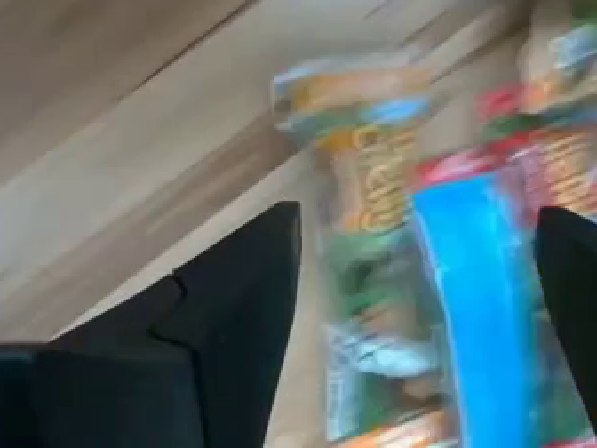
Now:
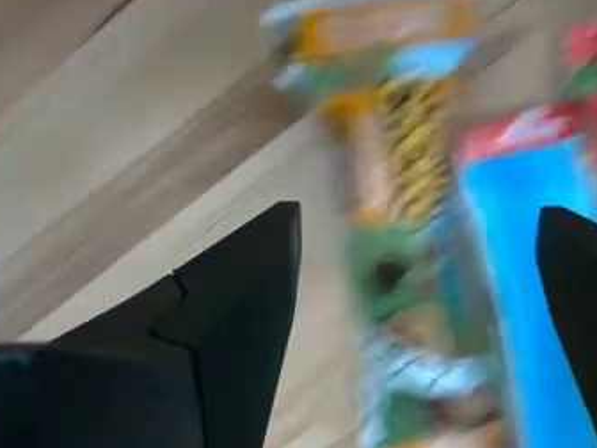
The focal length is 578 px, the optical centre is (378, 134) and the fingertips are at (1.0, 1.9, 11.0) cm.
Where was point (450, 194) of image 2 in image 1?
[406, 211]
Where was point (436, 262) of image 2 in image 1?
[396, 263]
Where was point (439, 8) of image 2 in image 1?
[396, 77]
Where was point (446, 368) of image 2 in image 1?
[405, 352]
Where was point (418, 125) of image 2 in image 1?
[384, 157]
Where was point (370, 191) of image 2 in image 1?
[349, 206]
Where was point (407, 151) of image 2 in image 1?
[376, 176]
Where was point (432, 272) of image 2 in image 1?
[392, 271]
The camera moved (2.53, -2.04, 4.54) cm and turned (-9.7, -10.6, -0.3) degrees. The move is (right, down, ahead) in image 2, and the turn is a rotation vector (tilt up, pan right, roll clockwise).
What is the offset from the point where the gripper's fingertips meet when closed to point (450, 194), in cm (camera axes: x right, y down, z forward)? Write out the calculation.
In image 1: (406, 211)
Lens distortion: small
Corrected for the turn = (406, 211) rotated by (9.7, 10.6, 0.3) degrees = (515, 114)
Disparity in y = 114 − 194 = -80 px
Pixels from centre = 114 − 134 = -20 px
Depth = (focal length × move down − pixels from centre × move ahead) / disparity = (578 × (-2.04) − (-20) × 4.54) / (-80) = (-1179.12 − (-90.8)) / (-80) = -1088.32 / (-80) = 13.6 cm
Right of the camera = (x − centre x) × depth / focal length = (450 − 378) × 13.6 / 578 = 1.7 cm
Down from the camera = (y − centre y) × depth / focal length = (194 − 134) × 13.6 / 578 = 1.4 cm
From the fingertips = (right, down, depth) − fingertips = (1.7, 1.4, 13.6) − (1.0, 1.9, 11.0) = (0.7, -0.5, 2.6) cm
Between the fingers? no
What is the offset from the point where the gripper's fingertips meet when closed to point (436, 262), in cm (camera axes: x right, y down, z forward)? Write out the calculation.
In image 1: (396, 263)
Lens distortion: small
Corrected for the turn = (396, 263) rotated by (9.7, 10.6, 0.3) degrees = (503, 165)
Disparity in y = 165 − 262 = -97 px
Pixels from centre = 165 − 134 = 31 px
Depth = (focal length × move down − pixels from centre × move ahead) / disparity = (578 × (-2.04) − 31 × 4.54) / (-97) = (-1179.12 − 140.74) / (-97) = -1319.86 / (-97) = 13.6 cm
Right of the camera = (x − centre x) × depth / focal length = (436 − 378) × 13.6 / 578 = 1.4 cm
Down from the camera = (y − centre y) × depth / focal length = (262 − 134) × 13.6 / 578 = 3.0 cm
From the fingertips = (right, down, depth) − fingertips = (1.4, 3.0, 13.6) − (1.0, 1.9, 11.0) = (0.4, 1.1, 2.6) cm
Between the fingers? no
